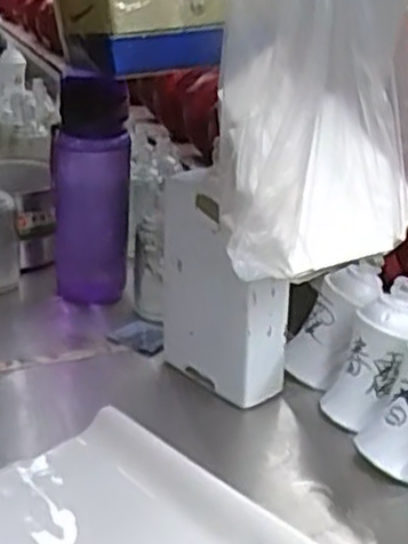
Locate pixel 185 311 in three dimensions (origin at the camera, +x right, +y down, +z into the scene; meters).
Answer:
(-0.015, 0.033, 0.698)

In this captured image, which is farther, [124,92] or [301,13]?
[124,92]

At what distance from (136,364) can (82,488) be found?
170 mm

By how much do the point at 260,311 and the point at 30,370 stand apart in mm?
218

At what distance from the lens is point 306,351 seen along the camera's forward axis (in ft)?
2.27

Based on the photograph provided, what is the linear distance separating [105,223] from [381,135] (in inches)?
13.80

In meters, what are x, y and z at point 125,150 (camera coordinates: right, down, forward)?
(-0.075, -0.115, 0.780)

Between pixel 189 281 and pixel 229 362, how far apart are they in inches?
3.05

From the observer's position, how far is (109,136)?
0.78m

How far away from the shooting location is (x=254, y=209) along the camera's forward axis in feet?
1.64

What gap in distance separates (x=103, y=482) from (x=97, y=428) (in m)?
0.06

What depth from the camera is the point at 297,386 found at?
2.289ft

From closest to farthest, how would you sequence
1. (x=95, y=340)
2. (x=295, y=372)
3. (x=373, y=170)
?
(x=373, y=170), (x=295, y=372), (x=95, y=340)

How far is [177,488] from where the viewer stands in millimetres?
558

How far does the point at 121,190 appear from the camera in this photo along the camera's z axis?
2.650 ft

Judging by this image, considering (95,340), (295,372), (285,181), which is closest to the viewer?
(285,181)

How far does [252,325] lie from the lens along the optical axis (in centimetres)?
64.1

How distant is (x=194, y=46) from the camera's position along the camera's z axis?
0.60 metres

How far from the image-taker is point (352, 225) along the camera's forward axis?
554mm

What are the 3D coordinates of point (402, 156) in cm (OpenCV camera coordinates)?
(14.2, -8.2, 58.2)

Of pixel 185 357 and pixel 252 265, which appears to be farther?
pixel 185 357

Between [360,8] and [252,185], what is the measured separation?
131 millimetres

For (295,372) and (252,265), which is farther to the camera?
(295,372)
